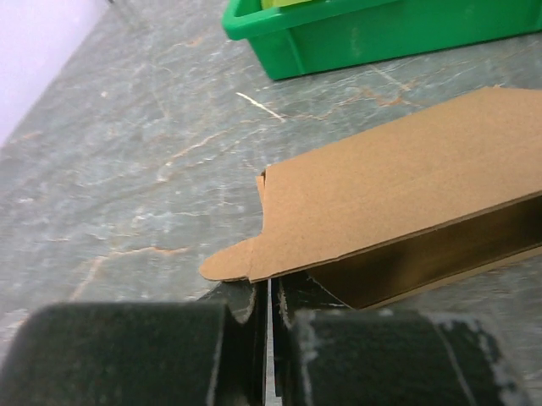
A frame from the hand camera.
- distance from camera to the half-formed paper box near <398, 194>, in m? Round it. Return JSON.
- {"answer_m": 0.10}
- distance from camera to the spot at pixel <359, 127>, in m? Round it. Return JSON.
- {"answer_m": 0.22}
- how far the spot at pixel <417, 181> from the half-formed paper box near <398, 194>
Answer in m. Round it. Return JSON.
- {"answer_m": 0.01}
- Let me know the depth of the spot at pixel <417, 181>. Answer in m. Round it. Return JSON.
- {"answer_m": 0.11}
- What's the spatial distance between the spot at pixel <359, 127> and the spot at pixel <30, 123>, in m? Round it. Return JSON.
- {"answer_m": 0.43}
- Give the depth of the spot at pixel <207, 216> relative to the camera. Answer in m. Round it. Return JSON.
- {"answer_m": 0.23}
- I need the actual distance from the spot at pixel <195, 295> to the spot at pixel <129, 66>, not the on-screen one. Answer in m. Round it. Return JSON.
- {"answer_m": 0.34}
